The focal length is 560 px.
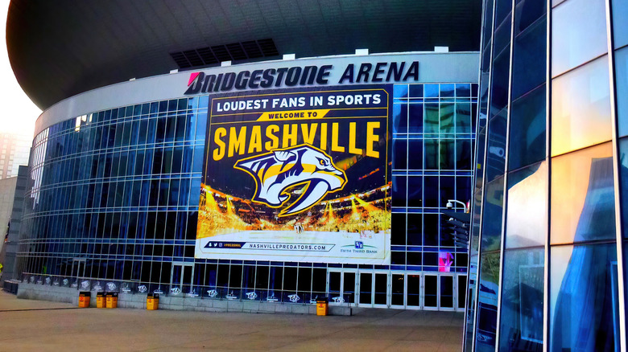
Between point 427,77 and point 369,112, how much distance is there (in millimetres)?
4534

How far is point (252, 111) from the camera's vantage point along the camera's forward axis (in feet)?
130

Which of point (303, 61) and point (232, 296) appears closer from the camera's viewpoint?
point (232, 296)

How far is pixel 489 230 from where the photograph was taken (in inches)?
517

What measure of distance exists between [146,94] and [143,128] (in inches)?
109

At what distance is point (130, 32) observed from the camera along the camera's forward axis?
46.3m

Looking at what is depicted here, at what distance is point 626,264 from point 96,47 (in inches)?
1927

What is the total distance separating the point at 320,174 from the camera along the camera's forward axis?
37094 mm

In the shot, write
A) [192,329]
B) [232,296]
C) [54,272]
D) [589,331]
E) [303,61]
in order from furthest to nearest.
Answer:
[54,272] → [303,61] → [232,296] → [192,329] → [589,331]

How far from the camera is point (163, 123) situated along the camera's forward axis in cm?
4244

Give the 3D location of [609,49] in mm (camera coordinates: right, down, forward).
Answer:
(5075, -2181, 9648)

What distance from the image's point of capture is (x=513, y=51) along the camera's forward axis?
42.5ft

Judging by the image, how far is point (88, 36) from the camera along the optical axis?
4862cm

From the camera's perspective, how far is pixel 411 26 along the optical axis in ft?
135

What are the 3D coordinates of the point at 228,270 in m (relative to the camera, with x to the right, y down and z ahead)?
(-5.82, 6.42, 38.06)

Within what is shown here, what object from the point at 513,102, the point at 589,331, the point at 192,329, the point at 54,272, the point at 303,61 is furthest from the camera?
the point at 54,272

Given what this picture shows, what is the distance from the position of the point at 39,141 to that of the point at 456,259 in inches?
1655

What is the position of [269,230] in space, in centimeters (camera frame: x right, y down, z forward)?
(-298, 363, 3744)

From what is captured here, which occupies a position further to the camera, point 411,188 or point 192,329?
point 411,188

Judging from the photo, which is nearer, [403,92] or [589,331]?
[589,331]

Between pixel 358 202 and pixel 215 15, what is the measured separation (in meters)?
18.7

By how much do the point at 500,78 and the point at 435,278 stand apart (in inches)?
908

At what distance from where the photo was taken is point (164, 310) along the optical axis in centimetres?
3178
